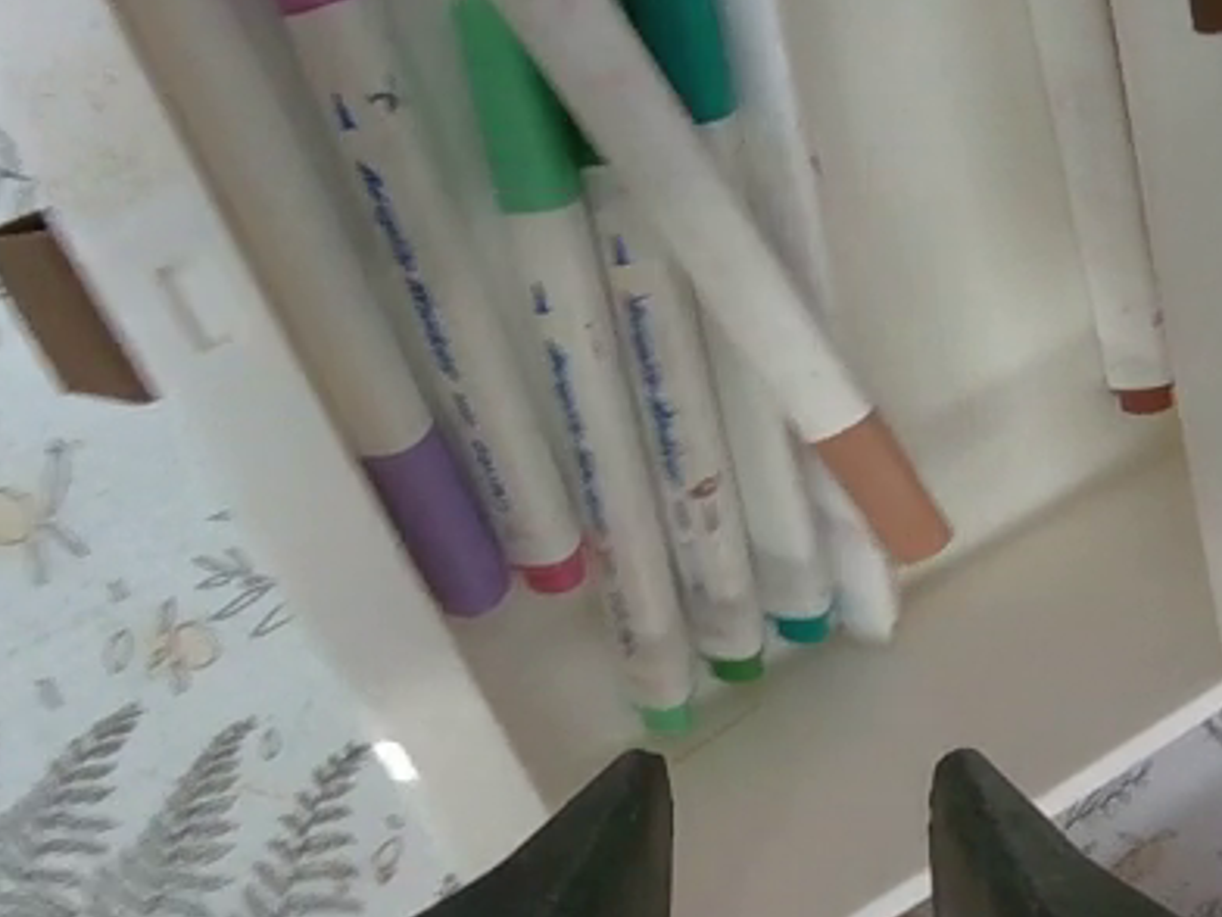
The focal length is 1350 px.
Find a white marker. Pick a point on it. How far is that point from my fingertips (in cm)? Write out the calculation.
Where the fingertips would meet: pixel (797, 774), depth ≈ 14.9 cm
White marker: pixel (522, 116), depth ≈ 19.0 cm
Forward = object depth - fingertip depth = 19.0 - 14.9 = 4.1 cm
Right of the fingertips ≈ -3.9 cm
Down from the fingertips ≈ -8.8 cm
Total distance = sqrt(forward^2 + right^2 + down^2) = sqrt(4.1^2 + (-3.9)^2 + (-8.8)^2) = 10.5 cm
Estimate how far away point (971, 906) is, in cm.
10.8
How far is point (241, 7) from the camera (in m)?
0.19
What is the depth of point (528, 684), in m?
0.25
